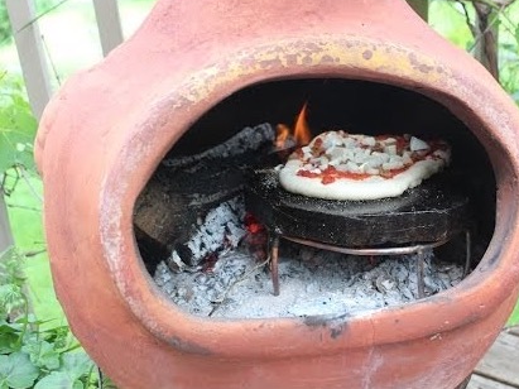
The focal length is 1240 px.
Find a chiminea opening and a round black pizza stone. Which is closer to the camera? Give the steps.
Chiminea opening: at (240, 215), depth ≈ 147.9 cm
Round black pizza stone: at (361, 216), depth ≈ 129.8 cm
Depths: 129.8 < 147.9
Closer: round black pizza stone
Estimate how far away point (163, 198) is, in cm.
140.4
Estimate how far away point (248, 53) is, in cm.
116.9
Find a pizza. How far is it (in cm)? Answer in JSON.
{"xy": [361, 166], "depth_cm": 138.5}
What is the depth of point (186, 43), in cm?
122.0
